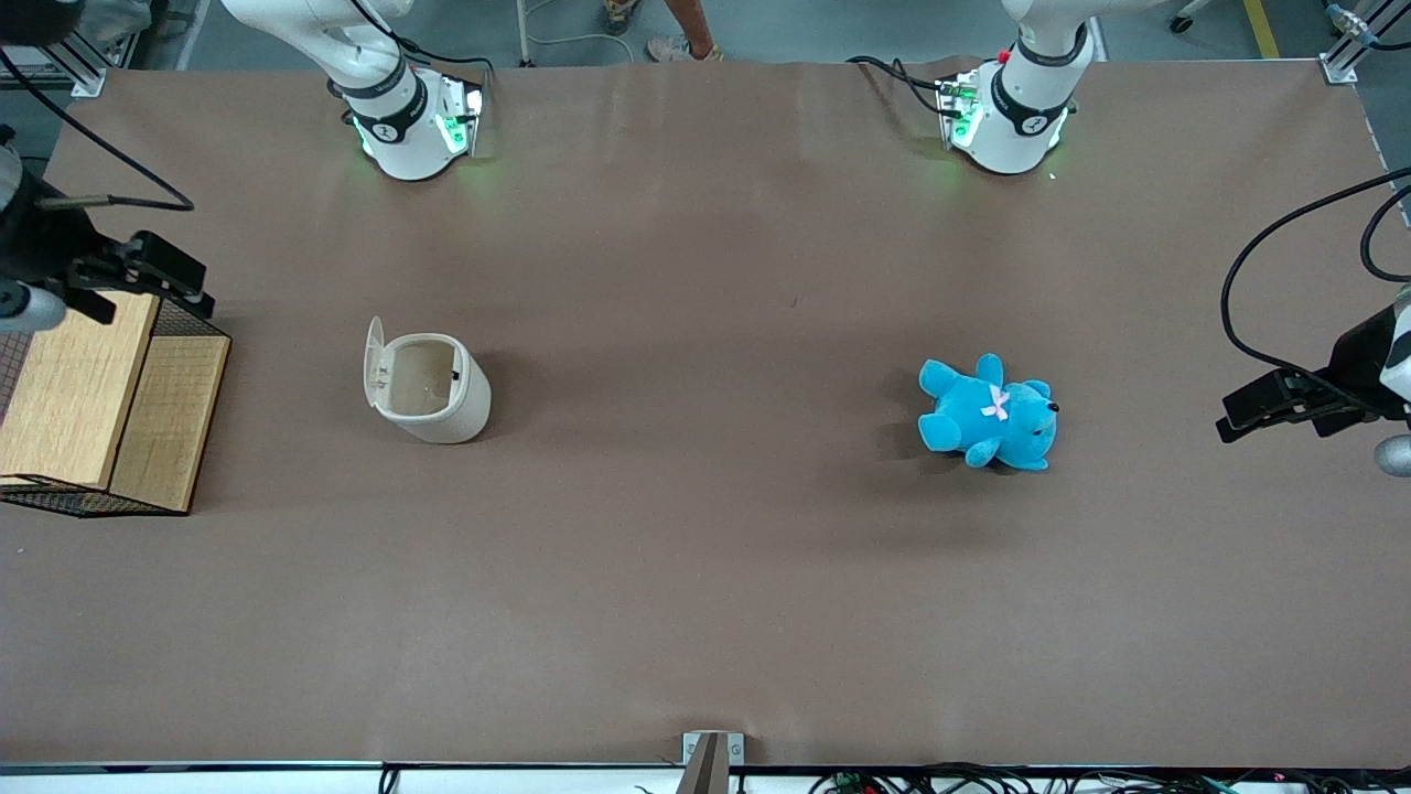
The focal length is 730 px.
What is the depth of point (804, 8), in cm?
243.8
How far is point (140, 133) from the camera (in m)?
1.344
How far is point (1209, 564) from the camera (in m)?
1.032
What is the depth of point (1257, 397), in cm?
58.0
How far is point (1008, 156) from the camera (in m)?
1.243
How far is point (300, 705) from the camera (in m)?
0.990
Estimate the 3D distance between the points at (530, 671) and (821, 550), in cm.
44.1
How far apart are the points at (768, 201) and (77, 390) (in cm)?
104.4
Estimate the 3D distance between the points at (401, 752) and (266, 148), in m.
1.071
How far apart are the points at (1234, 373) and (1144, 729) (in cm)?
56.8
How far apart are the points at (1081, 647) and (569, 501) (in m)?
0.749
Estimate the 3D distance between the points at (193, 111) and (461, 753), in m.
1.249
